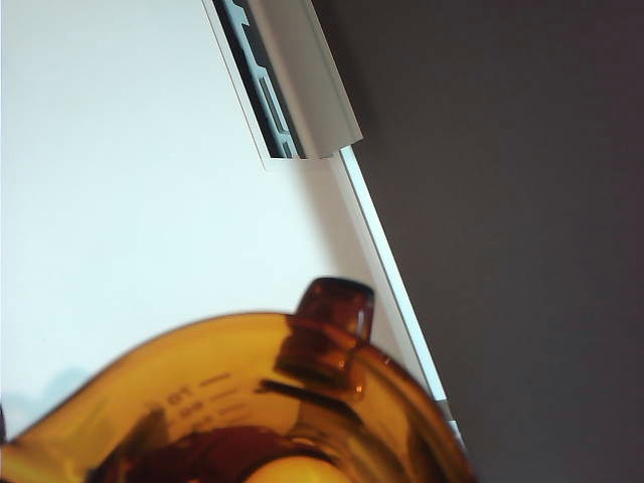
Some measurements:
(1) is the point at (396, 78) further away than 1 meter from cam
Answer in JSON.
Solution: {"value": false}
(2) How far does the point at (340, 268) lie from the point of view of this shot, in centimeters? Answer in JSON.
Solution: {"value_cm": 46.9}
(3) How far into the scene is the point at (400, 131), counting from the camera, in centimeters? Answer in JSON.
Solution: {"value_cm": 48.9}
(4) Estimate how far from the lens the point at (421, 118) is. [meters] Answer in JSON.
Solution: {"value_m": 0.476}
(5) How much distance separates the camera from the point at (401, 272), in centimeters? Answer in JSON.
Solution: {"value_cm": 51.5}
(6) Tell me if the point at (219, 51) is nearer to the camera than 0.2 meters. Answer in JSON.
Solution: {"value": false}
